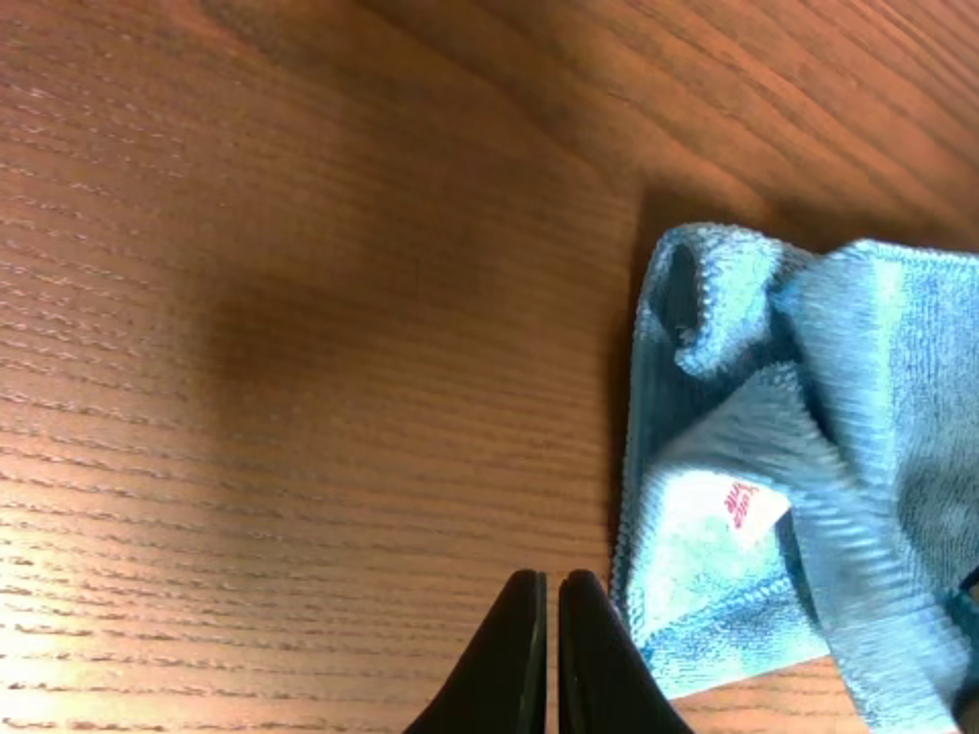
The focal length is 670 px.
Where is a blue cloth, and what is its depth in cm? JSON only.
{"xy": [839, 388], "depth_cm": 15.1}
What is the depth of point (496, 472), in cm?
16.4
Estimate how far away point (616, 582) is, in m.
0.17
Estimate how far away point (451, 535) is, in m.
0.16
